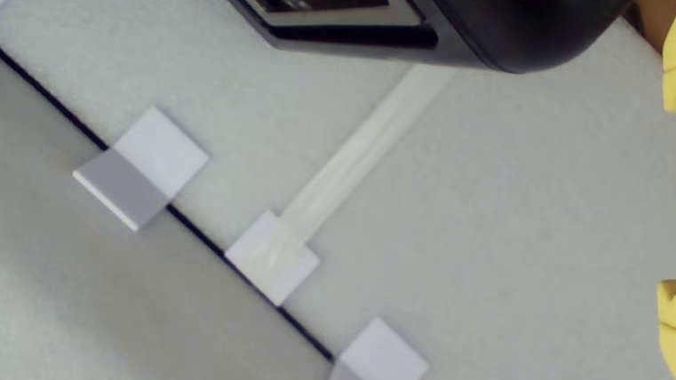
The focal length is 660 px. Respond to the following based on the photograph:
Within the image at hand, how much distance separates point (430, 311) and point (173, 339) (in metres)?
0.253

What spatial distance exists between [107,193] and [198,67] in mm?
147

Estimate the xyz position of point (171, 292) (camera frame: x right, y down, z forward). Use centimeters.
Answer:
(-14.2, 8.8, 55.9)

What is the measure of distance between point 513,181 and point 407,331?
0.594 ft

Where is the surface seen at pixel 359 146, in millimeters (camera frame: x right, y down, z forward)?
(21, -42, 638)

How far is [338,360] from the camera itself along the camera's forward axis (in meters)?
0.636

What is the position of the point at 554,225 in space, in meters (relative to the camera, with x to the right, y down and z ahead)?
(0.215, 0.036, 0.672)

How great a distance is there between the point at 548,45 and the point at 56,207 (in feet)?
1.368

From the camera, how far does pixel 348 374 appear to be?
2.079ft

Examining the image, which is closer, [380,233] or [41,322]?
[41,322]

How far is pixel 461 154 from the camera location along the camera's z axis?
65.4cm

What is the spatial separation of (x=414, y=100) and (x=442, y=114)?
0.031 meters

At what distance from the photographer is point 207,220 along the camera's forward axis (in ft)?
2.051

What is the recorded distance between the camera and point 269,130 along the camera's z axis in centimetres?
63.2

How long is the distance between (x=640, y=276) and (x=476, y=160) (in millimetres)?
208

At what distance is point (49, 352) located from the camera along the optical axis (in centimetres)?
47.6

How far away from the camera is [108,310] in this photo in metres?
0.516

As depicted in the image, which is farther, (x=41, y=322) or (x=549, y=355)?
(x=549, y=355)

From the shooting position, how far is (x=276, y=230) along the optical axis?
0.628m

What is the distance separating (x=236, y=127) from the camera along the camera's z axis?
0.628m

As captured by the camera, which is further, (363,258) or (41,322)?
(363,258)
